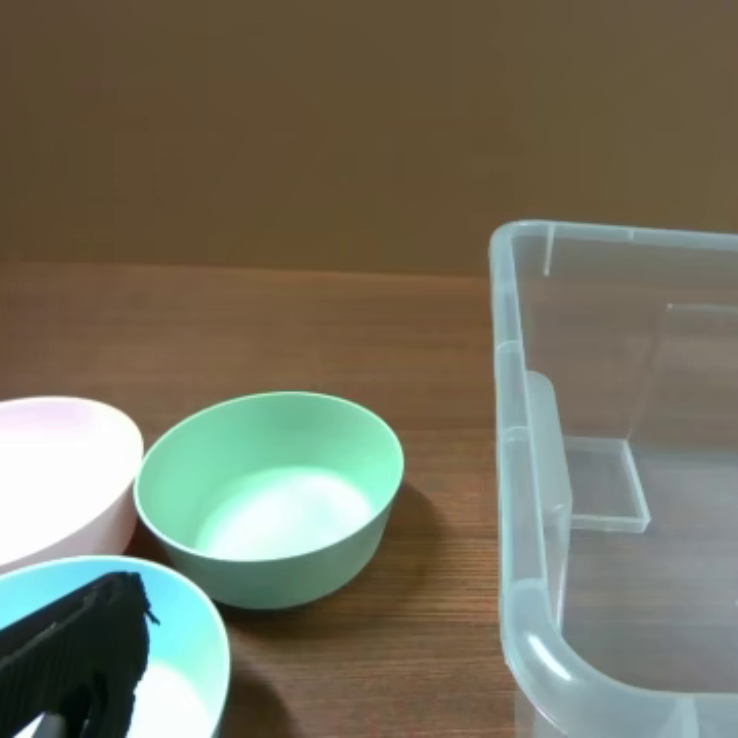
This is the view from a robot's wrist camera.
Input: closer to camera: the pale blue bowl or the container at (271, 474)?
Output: pale blue bowl
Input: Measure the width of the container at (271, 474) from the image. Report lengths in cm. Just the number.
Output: 11.4
